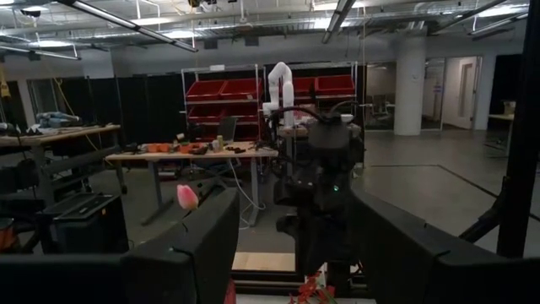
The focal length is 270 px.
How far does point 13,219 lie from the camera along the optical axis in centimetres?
223.3

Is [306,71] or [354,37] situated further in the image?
[354,37]

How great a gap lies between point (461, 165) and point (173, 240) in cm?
556.9

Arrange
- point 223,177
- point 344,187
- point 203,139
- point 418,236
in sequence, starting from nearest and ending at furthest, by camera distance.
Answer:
point 418,236, point 344,187, point 203,139, point 223,177

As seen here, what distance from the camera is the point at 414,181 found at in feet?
12.732

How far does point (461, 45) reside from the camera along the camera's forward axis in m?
5.235

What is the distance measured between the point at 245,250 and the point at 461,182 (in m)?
3.199

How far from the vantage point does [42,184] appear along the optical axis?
2854 mm

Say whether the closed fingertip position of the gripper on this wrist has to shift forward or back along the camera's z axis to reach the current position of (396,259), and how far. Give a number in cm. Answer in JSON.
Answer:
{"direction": "back", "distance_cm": 3.8}

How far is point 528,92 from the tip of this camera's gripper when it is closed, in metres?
0.640

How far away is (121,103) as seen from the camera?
13.055 ft

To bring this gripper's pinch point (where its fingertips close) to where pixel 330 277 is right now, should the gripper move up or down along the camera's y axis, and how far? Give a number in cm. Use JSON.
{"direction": "down", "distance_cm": 27.8}

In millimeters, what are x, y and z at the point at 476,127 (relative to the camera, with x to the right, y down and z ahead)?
(4154, -555, 5491)

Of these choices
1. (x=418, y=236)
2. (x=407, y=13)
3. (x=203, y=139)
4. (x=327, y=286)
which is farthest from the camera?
(x=407, y=13)

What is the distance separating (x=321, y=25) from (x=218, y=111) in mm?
2379

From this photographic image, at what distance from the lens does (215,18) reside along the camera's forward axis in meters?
4.314

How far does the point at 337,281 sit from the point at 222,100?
3.482 metres

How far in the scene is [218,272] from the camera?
0.077 meters

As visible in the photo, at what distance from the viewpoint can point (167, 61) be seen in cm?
509.5

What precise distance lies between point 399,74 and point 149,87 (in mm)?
4507

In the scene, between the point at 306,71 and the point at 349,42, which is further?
the point at 349,42

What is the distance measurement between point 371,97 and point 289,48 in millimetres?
1884

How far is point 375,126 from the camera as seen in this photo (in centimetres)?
550.7

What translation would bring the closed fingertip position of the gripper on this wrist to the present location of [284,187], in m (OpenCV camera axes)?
(0.010, 0.031, 0.310)

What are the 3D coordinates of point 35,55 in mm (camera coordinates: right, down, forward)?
(-4188, -1752, 4782)

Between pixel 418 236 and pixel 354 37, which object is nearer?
pixel 418 236

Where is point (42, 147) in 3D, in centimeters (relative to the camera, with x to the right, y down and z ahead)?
(-242.3, -7.5, 285.6)
